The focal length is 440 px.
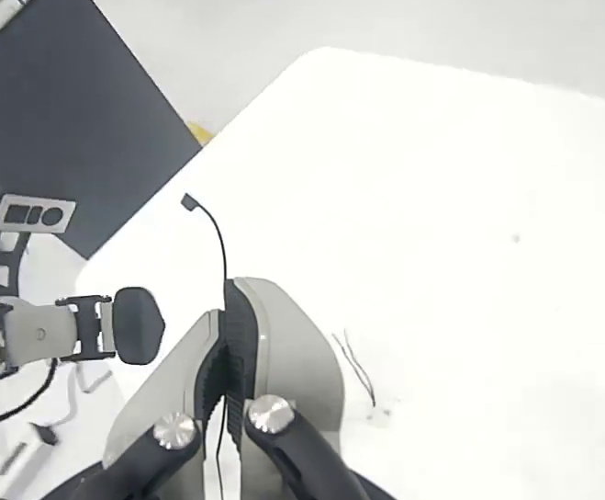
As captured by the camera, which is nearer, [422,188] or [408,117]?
[422,188]

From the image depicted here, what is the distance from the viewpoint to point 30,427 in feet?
4.668

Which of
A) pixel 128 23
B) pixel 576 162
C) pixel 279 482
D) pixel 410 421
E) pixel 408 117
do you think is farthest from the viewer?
pixel 128 23

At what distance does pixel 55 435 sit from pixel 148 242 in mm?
1147

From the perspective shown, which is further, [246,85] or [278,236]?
[246,85]

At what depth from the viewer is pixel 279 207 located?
0.601m

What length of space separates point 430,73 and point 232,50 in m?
2.450

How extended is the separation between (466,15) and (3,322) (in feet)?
7.000

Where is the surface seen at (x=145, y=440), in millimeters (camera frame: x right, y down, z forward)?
(-27, 34, 72)

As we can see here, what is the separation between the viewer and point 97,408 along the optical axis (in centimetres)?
138.3

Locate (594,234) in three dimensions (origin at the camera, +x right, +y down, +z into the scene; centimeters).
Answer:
(24.1, -1.2, 42.0)

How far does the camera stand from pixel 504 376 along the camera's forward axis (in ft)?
1.231

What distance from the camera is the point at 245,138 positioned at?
737mm

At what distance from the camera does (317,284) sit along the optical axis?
500 mm

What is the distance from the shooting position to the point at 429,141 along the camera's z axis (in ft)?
1.847

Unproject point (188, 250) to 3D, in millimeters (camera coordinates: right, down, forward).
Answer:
(-159, -4, 624)

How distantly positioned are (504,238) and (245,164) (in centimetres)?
37.9

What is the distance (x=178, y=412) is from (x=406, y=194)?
47.3 cm

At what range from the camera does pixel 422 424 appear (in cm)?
37.3

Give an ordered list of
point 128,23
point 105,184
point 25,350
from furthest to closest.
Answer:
point 128,23 > point 105,184 > point 25,350

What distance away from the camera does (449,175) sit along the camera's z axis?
52.1 centimetres

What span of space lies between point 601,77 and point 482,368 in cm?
145.9

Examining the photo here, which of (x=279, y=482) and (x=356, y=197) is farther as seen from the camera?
(x=356, y=197)
